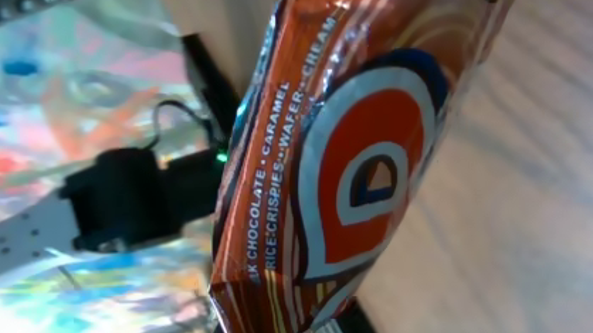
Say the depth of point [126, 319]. 162.1 centimeters
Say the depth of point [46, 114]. 93.7 centimeters
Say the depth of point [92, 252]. 38.1 centimeters
